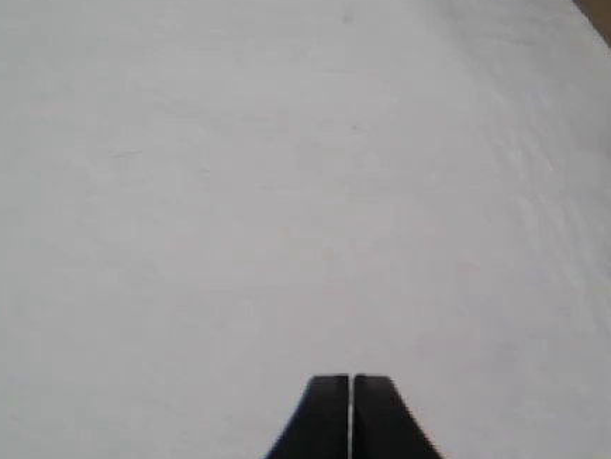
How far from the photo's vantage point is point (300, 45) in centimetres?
44.4

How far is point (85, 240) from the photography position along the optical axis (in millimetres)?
312

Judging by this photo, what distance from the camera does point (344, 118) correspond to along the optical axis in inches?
15.15

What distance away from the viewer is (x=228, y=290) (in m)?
0.291

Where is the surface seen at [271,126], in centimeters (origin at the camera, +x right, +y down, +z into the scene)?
(-1.8, -5.6, 37.9)

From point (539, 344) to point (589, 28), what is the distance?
0.281m

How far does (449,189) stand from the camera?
33.9 centimetres

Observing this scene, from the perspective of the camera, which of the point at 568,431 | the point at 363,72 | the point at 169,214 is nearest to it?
the point at 568,431

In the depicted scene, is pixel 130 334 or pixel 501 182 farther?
pixel 501 182

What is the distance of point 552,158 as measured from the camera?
35.7 centimetres

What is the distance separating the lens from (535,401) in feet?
0.816

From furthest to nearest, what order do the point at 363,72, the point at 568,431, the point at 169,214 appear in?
the point at 363,72 → the point at 169,214 → the point at 568,431

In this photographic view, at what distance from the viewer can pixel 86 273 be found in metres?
0.297

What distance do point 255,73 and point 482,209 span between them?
168mm

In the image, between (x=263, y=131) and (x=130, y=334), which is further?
(x=263, y=131)

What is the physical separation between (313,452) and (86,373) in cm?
19.2

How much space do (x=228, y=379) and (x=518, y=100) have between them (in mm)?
244

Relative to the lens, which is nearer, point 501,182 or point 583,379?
point 583,379

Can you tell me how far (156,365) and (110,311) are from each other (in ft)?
0.112

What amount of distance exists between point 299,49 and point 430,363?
24.8 cm

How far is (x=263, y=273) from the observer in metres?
0.297

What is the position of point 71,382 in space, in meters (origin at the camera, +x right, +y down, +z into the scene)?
(-0.085, 0.055, 0.258)

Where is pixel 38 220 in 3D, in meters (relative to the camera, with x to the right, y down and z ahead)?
(-0.120, -0.004, 0.322)
